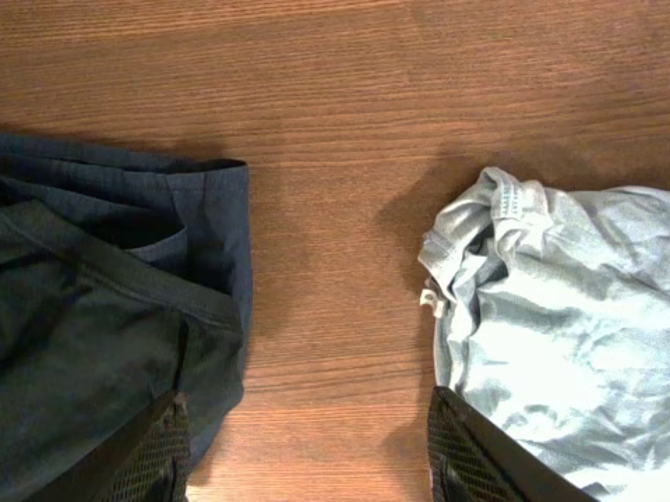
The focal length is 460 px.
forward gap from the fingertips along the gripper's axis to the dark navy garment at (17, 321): 0.156 m
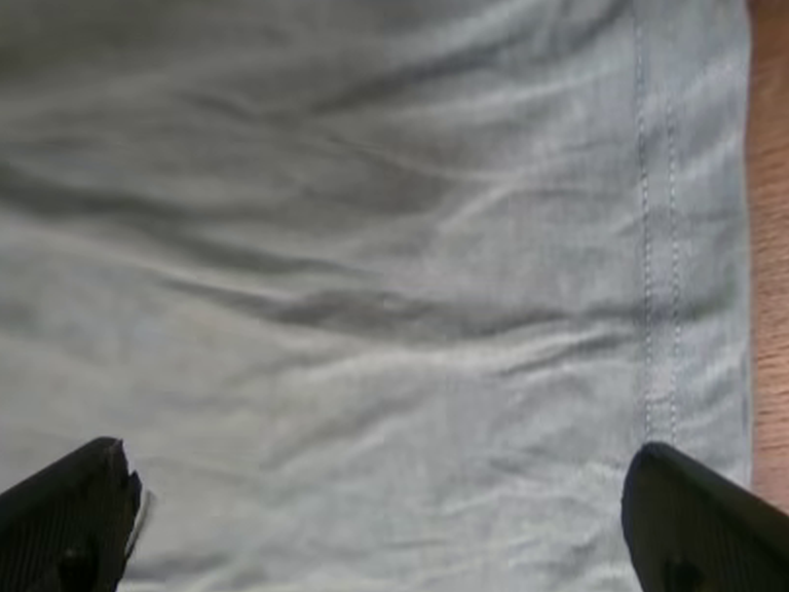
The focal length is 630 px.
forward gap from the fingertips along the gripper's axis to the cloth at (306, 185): 0.077 m
